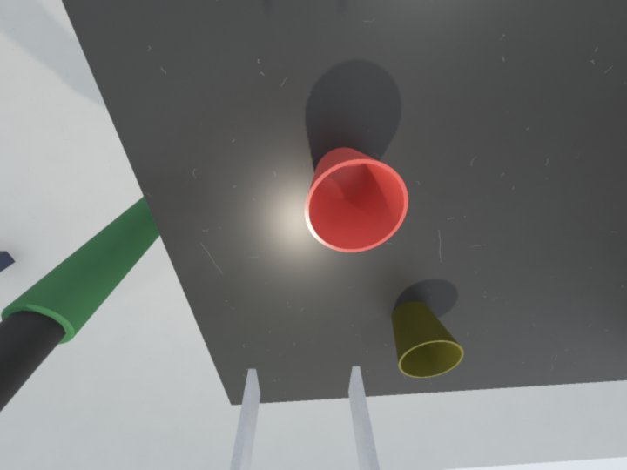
Operator: Along the viewing direction, how far away is the cup @ (x=354, y=201) in mm? No need to be exact. Spell it out.
Robot: Two hundred ninety-one millimetres
Operator: Quick one: depth of the spot at (x=608, y=160) in mm? No need to be exact. Spell it out.
Robot: Two hundred ninety-four millimetres
Operator: Say how much deeper the spot at (x=99, y=375) sits than the spot at (x=288, y=107). I need it in mm. No need to be exact. Spell it out.
Robot: One thousand six hundred ninety-nine millimetres
Operator: How far away from the viewer does the spot at (x=295, y=164) sit in mm? No need to be exact. Spell it out.
Robot: Two hundred eighty millimetres
Operator: Need depth of the spot at (x=131, y=262) from the camera. I need it in mm. No need to be exact. Spell it out.
Robot: Five hundred thirteen millimetres
Operator: Which one's further back, the spot at (x=287, y=339) or the spot at (x=287, y=99)?
Robot: The spot at (x=287, y=339)
